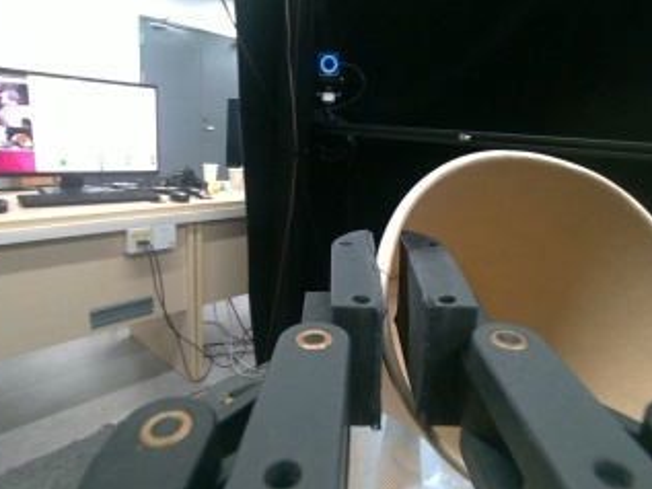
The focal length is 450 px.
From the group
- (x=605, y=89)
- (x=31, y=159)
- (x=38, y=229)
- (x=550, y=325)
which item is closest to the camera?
(x=550, y=325)

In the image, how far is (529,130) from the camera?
1.087 meters

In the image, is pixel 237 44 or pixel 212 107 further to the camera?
pixel 212 107

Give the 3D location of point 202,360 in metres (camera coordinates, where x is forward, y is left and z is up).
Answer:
(1.815, 0.496, -0.469)

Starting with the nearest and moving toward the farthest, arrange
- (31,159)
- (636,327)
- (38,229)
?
(636,327) < (38,229) < (31,159)

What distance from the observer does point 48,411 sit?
1571mm

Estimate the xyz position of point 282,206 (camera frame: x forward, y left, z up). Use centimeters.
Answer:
(153.0, 14.5, 13.0)

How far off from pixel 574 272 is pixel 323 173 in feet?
4.691

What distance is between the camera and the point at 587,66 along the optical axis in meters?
0.981

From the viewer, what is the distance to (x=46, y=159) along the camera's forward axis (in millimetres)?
1593

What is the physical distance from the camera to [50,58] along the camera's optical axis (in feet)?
11.967

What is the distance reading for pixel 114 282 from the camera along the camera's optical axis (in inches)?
59.10

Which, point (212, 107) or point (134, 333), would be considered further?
point (212, 107)

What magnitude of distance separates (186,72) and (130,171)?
303.3cm

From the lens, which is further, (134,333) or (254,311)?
(134,333)

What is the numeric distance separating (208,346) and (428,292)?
2089 mm

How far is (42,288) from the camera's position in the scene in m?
1.350

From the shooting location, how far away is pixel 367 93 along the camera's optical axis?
1424 millimetres

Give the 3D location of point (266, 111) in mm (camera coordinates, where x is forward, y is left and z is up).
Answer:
(1427, 188, 423)

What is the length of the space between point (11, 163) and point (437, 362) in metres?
1.827

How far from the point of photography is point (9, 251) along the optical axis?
1264mm

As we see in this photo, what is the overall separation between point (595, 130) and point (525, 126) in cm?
16.0

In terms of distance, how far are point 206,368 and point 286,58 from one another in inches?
49.62
